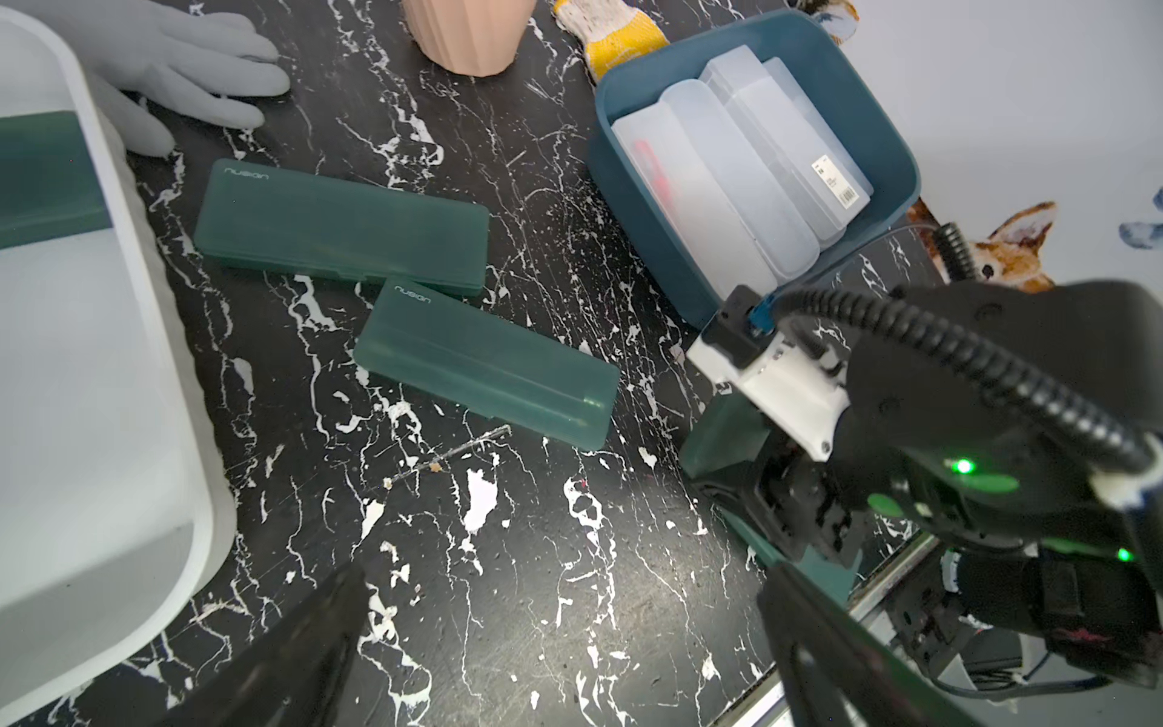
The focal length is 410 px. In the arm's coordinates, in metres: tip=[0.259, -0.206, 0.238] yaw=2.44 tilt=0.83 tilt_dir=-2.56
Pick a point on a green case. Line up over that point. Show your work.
Green case: pixel (280, 220)
Spot straight below the gripper: (477, 525)
Error right in the picture ~ -0.153 m
Error up in the picture ~ 0.194 m
Picture right, in the arm's axes = (cos(yaw), sin(yaw)) = (cos(2.44), sin(2.44)) = (-0.764, 0.645)
Picture up, in the arm's axes = (-sin(yaw), cos(yaw)) = (-0.645, -0.764)
Move = error right * picture right + error up * picture up = -0.153 * (-0.764, 0.645) + 0.194 * (-0.645, -0.764) = (-0.008, -0.247) m
Goal = tip + move = (0.259, -0.206) + (-0.008, -0.247) = (0.251, -0.453) m
Distance to move = sqrt((-0.008)**2 + (-0.247)**2) = 0.247 m
Lined up already (within 0.02 m)? 0.247 >= 0.02, so no
